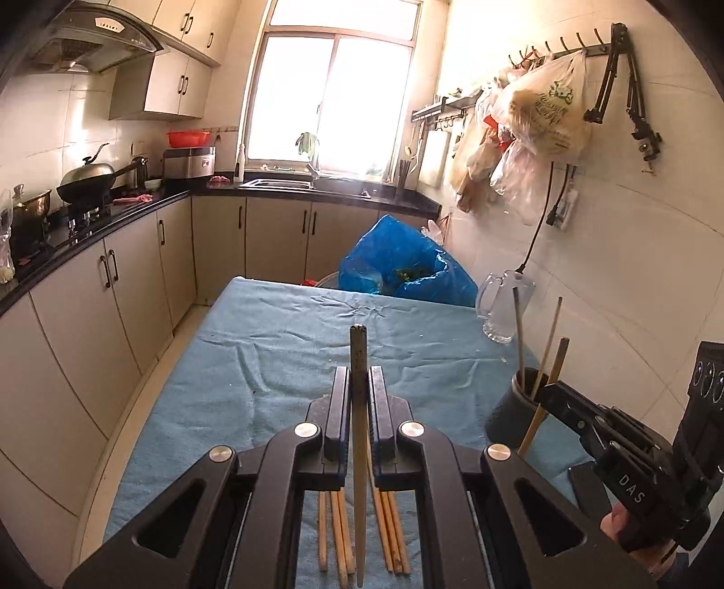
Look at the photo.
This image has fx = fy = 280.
Locate a brown chopstick and estimate the distance from the camera (centimeters). x=359, y=363, 12 cm
depth of the blue plastic bag
No need to be exact. The camera is 93 cm from the blue plastic bag.
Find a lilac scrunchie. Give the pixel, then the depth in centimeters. The camera can't see the lilac scrunchie from here.
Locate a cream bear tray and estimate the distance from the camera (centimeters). I don't see a cream bear tray.
